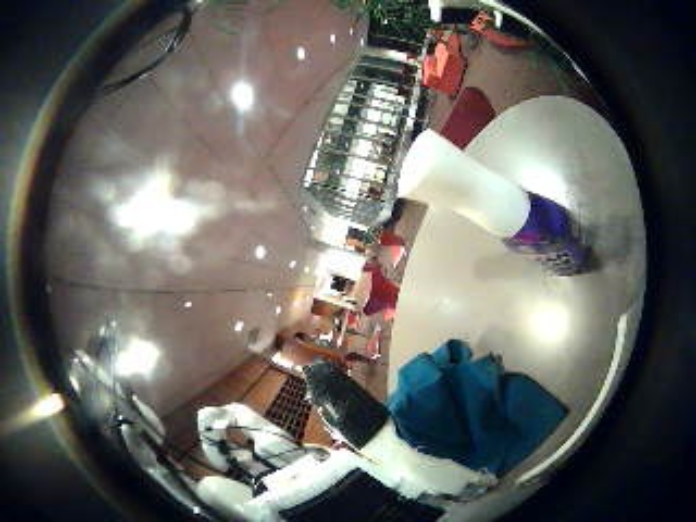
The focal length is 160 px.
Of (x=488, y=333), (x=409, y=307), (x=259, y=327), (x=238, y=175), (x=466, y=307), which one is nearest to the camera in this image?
(x=488, y=333)

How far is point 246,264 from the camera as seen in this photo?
3.094 meters

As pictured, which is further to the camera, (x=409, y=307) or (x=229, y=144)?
(x=229, y=144)

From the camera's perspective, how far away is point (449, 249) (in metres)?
0.459

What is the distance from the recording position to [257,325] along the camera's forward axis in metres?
3.861

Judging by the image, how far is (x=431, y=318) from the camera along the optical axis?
0.442 metres

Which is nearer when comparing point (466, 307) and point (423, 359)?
point (423, 359)

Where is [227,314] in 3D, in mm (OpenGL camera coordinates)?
(-2403, -1139, -2754)

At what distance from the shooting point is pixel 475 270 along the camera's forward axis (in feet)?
1.039

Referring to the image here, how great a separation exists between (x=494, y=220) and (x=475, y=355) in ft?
0.921

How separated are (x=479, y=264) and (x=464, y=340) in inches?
6.65

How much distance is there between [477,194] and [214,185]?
2937mm

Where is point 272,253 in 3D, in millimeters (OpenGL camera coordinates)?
(-1846, 100, -3896)

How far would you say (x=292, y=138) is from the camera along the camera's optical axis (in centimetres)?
322.1

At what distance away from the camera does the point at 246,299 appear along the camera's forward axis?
3.298 m

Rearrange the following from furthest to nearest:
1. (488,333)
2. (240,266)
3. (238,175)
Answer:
(240,266) → (238,175) → (488,333)

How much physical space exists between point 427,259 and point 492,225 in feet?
1.748

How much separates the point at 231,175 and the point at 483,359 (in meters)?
3.228

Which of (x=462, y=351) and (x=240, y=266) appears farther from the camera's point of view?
(x=240, y=266)

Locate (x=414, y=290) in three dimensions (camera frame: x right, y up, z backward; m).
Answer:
(0.273, -0.135, -0.642)

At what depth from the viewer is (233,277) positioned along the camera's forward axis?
279.7 centimetres

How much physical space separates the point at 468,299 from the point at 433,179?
1.103 ft

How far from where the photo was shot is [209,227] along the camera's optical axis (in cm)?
204.8
